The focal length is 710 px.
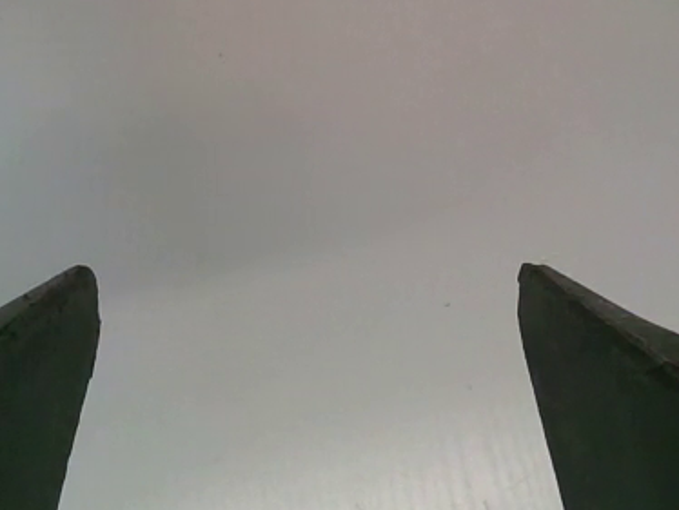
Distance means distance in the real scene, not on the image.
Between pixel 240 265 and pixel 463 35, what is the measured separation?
0.445 ft

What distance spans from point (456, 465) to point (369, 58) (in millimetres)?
166

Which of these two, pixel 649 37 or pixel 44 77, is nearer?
pixel 44 77

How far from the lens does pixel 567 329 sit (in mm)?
124

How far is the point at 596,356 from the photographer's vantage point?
11.1 centimetres

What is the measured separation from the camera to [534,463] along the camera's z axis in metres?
0.292

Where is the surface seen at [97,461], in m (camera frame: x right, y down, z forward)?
(-0.087, 0.074, 0.258)

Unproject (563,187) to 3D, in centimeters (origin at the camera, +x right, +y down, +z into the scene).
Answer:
(9.5, -2.9, 30.2)

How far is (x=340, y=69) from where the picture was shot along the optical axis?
0.284m

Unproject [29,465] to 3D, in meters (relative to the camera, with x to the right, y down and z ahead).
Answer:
(-0.049, 0.033, 0.114)

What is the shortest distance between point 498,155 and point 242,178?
108mm

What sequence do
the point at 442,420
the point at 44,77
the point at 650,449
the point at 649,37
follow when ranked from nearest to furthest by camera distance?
the point at 650,449
the point at 44,77
the point at 442,420
the point at 649,37

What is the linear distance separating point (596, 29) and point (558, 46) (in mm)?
21

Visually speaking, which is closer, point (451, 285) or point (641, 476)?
point (641, 476)

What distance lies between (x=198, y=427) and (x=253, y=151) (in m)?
0.106

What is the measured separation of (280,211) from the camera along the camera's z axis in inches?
10.87

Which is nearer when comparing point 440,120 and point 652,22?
point 440,120

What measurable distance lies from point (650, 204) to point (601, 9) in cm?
8.9

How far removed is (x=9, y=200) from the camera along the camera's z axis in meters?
0.255

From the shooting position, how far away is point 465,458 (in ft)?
0.940

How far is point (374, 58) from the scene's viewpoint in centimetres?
28.7

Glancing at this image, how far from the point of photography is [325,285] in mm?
278

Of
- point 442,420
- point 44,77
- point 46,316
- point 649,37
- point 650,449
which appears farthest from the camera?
point 649,37
